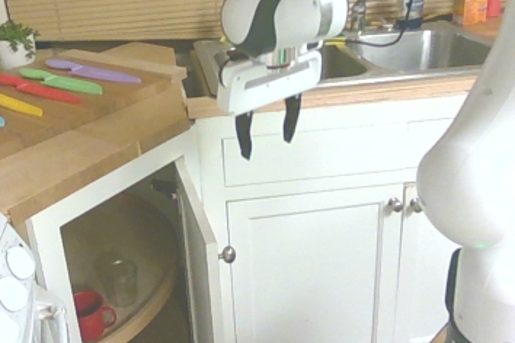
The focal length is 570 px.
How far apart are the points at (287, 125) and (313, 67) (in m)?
0.114
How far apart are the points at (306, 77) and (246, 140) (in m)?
0.147
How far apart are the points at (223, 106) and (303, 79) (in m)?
0.157
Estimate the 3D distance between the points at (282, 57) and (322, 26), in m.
0.120
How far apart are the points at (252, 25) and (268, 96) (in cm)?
22.1
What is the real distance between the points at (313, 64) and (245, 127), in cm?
15.8
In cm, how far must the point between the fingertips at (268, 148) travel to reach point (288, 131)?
4.7
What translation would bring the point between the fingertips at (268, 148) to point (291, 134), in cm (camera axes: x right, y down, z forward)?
4.2, -2.5, 0.5
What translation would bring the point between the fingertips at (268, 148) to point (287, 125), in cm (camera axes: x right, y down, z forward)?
3.3, -4.1, 0.2
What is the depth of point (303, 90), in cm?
97.5
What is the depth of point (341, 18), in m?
0.782
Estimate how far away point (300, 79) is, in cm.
96.0
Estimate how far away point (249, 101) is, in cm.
91.0
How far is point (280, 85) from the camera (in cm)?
93.7
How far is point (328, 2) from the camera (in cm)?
76.9
